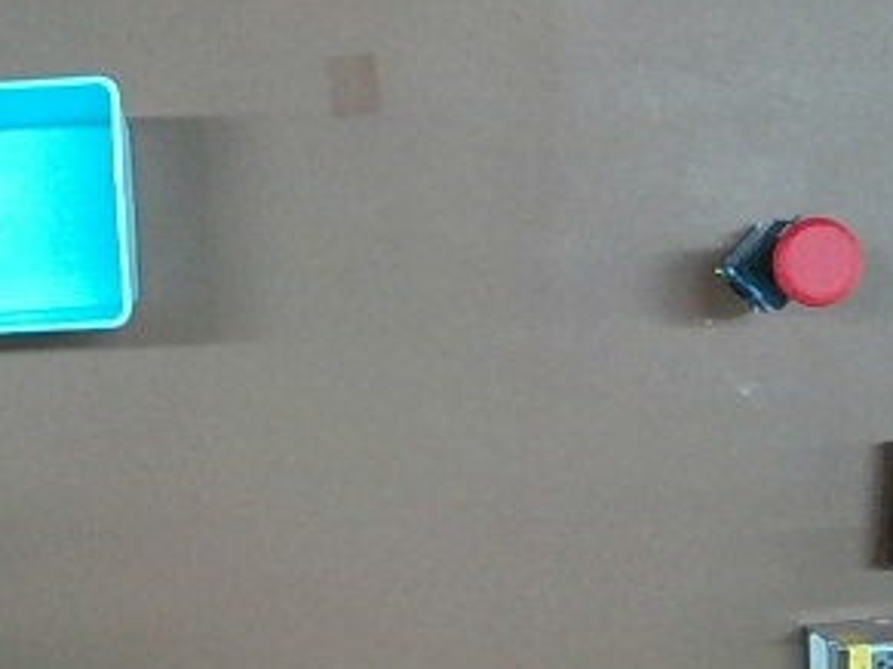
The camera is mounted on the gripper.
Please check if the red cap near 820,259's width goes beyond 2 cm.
yes

